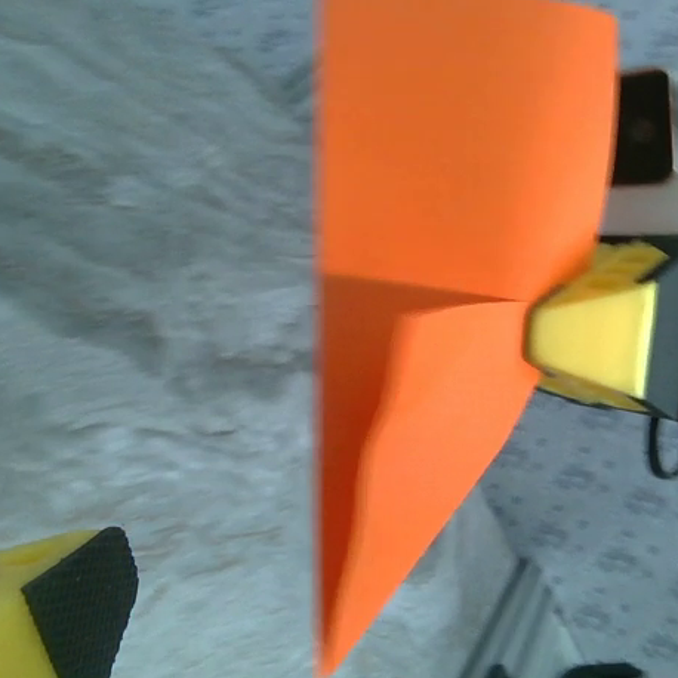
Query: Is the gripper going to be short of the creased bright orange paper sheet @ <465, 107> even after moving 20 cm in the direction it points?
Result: No.
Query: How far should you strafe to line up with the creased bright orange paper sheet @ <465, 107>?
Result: 0.5 in to the right.
